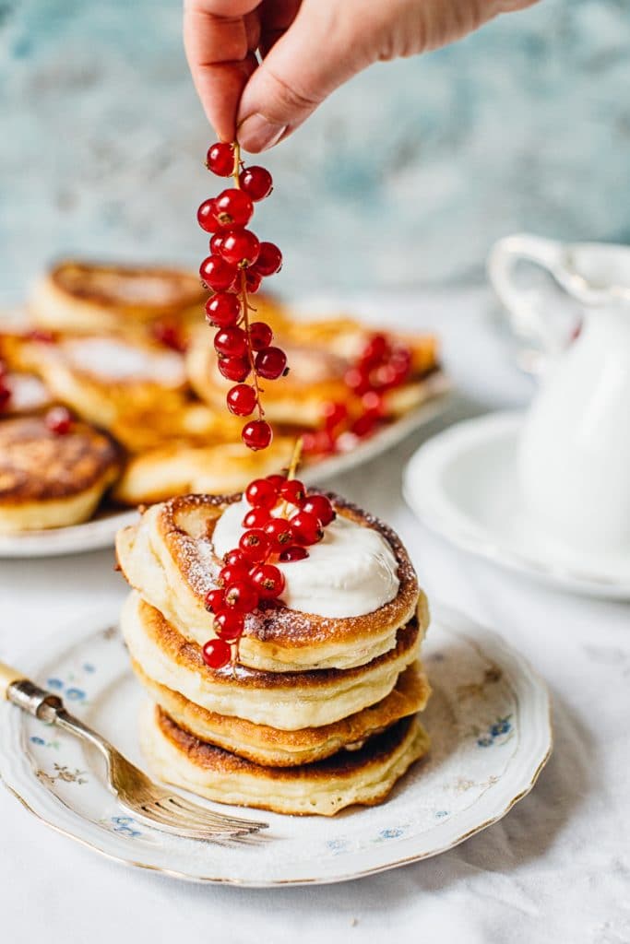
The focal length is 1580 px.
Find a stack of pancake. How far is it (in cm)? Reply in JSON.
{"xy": [280, 676], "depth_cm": 50.8}
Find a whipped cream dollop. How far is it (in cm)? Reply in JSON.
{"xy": [327, 566], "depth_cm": 51.5}
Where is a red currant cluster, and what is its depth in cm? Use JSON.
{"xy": [236, 284], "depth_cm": 50.1}
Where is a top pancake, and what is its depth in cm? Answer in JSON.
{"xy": [272, 628], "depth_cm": 50.3}
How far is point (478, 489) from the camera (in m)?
0.775
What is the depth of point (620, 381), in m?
0.699
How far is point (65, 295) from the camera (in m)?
0.949
